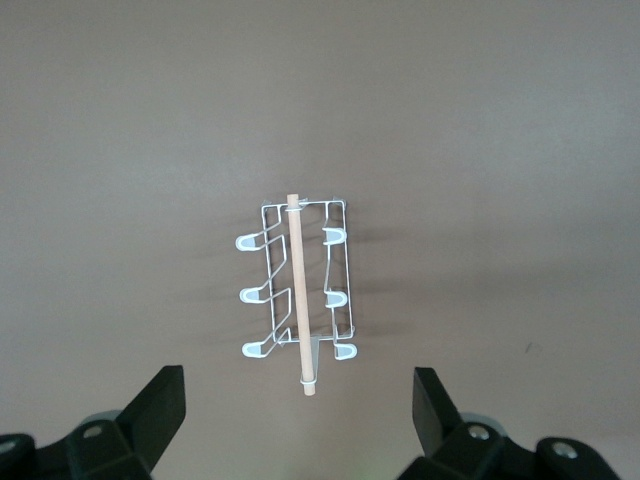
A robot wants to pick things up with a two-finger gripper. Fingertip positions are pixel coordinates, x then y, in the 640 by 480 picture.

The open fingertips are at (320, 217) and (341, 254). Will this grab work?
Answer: Yes

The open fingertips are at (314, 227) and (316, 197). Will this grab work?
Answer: No

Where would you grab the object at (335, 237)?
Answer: [[334, 218], [335, 249]]

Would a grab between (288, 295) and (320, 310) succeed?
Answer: Yes

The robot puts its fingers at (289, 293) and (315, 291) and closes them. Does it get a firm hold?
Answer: Yes

